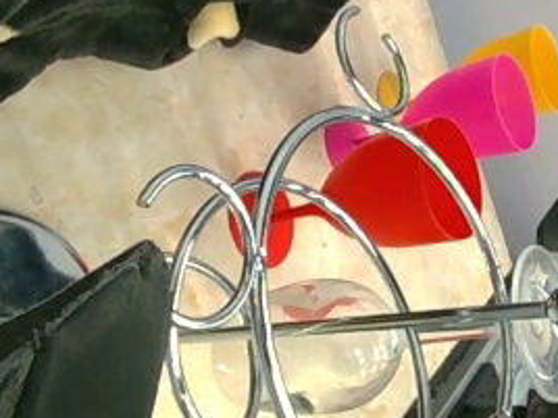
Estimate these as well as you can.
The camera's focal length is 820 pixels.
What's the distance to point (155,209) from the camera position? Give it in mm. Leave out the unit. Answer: 545
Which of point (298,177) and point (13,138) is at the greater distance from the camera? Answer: point (298,177)
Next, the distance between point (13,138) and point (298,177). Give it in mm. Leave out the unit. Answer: 262
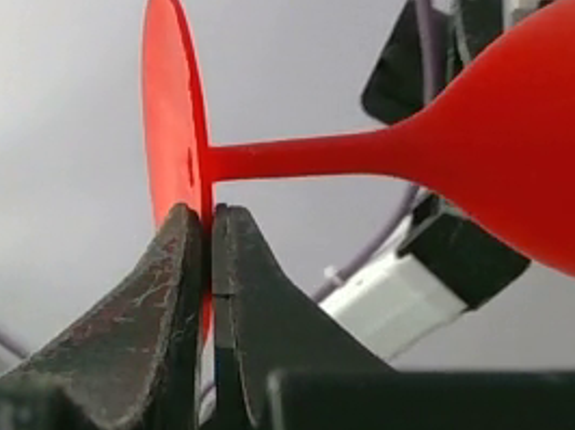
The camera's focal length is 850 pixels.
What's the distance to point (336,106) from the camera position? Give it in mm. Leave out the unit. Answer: 869
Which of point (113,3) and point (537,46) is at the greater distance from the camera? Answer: point (113,3)
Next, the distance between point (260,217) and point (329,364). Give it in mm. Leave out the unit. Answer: 842
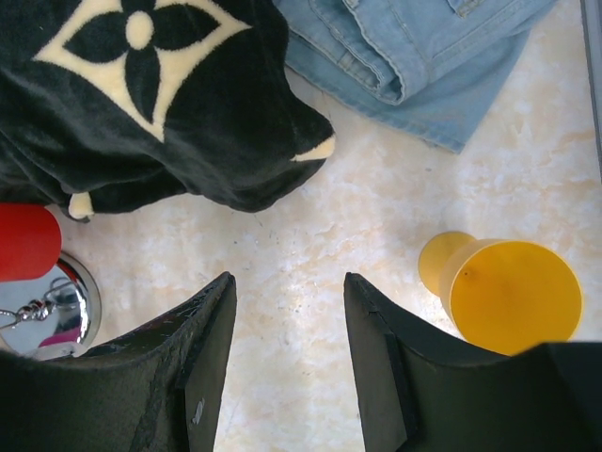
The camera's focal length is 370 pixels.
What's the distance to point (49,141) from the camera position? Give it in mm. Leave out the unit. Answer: 308
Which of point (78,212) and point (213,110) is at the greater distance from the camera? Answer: point (78,212)
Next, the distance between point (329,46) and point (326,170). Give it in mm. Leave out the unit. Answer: 131
